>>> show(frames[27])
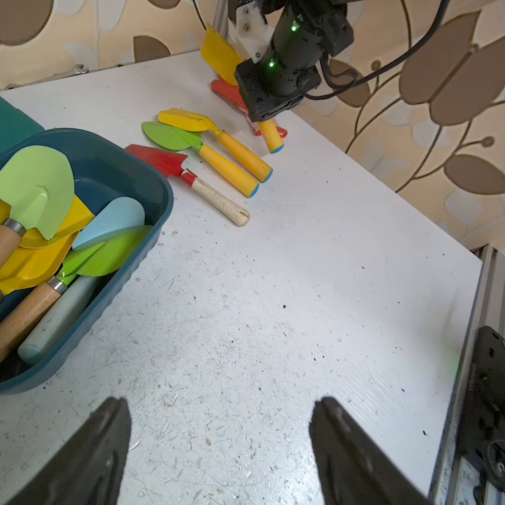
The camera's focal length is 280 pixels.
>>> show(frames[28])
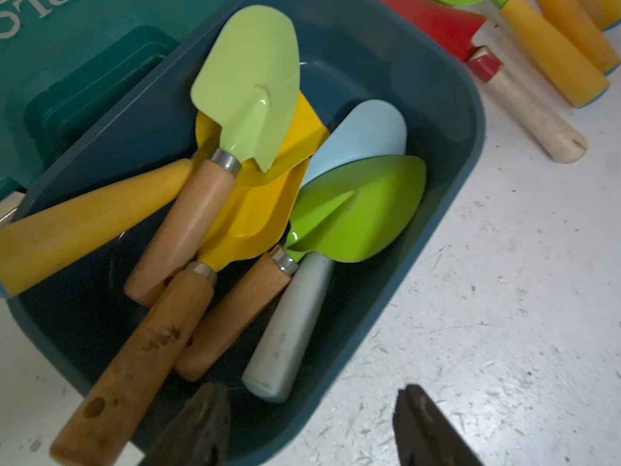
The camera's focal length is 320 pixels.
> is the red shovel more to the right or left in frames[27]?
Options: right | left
left
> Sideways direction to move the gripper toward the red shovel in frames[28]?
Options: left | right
right
